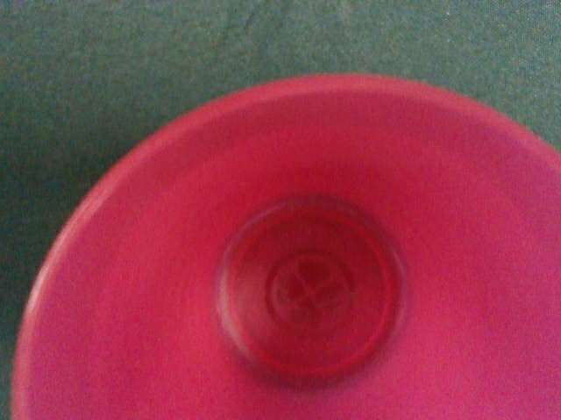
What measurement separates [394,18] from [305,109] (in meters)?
0.091

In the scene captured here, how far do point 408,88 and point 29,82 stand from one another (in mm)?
121

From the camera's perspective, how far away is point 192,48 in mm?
146

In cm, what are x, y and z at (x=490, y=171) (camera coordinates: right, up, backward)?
(2.9, 0.5, -7.4)

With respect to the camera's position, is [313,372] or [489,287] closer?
[489,287]

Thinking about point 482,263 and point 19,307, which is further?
point 19,307

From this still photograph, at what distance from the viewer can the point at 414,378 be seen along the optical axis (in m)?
0.130

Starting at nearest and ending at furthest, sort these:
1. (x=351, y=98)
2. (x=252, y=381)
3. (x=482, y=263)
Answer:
1. (x=351, y=98)
2. (x=482, y=263)
3. (x=252, y=381)

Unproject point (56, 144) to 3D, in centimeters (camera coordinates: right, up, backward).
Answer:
(-6.2, 1.8, -14.7)

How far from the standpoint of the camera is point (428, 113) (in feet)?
0.216

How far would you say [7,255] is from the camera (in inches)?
5.80

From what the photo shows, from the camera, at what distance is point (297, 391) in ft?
0.470

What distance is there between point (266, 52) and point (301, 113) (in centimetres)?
8.3

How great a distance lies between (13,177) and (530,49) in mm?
145

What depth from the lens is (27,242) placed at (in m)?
0.147

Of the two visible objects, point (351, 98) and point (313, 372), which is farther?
point (313, 372)

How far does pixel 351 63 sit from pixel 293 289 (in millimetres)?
64

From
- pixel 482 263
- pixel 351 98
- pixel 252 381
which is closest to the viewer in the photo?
pixel 351 98

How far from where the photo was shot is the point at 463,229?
3.79 inches

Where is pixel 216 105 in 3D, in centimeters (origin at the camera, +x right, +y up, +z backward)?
(-0.7, 1.2, -6.2)

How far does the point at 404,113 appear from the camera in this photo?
68 millimetres

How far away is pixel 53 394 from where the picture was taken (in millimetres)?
70

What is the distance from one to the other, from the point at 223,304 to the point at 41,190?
0.059 m
